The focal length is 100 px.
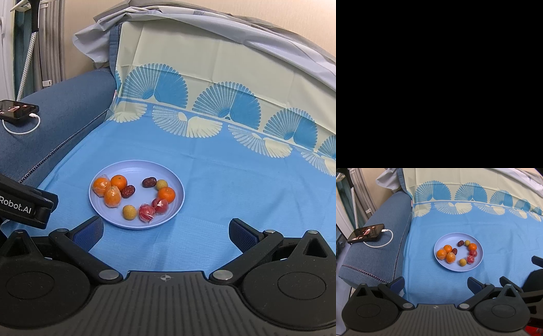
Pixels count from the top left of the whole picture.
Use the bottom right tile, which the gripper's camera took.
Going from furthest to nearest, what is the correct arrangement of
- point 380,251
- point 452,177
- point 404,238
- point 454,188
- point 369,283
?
point 454,188, point 452,177, point 404,238, point 380,251, point 369,283

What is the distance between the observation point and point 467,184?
21.71 inches

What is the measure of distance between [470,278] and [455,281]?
21.0 cm

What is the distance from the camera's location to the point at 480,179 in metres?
0.52

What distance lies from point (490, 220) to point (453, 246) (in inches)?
13.75

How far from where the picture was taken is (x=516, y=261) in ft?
1.09

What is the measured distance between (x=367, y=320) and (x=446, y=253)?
346mm

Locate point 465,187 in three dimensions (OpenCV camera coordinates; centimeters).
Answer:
(21.9, -50.6, 56.9)

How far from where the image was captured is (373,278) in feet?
0.73

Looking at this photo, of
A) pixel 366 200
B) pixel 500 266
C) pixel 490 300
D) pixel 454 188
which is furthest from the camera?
pixel 366 200

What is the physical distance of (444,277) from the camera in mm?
342

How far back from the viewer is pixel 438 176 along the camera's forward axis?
0.52 m

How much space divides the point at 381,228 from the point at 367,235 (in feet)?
0.20

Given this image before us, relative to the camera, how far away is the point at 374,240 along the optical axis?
269mm

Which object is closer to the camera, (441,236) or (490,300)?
(490,300)

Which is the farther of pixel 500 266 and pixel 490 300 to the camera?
pixel 500 266

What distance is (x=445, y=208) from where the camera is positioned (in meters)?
0.63

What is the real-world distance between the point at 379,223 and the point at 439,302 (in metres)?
0.38

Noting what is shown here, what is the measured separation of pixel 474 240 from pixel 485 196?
1.679 ft

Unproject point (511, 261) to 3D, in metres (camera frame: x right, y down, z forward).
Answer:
(0.338, 0.031, 0.339)

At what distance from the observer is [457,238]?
44.1cm

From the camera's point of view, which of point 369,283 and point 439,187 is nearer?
point 369,283

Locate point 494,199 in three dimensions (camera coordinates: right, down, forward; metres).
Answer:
(0.491, -0.468, 0.612)
